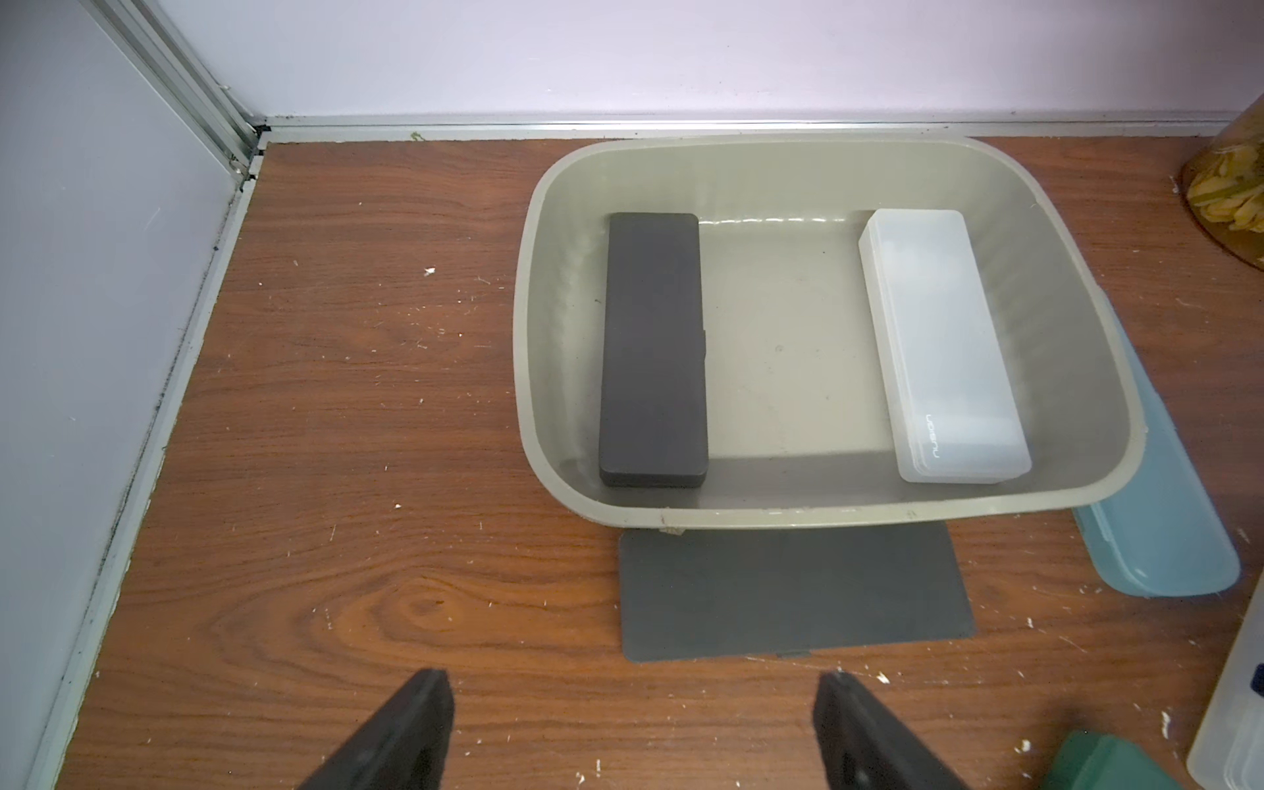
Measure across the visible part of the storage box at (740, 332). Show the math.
Physical size ~ 36.1 cm
Opposite edges: (514, 337), (1110, 324)
Apparent size = sqrt((1110 - 514)**2 + (337 - 324)**2) = 596 px
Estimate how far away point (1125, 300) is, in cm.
34.8
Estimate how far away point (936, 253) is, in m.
0.321
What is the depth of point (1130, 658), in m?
0.265
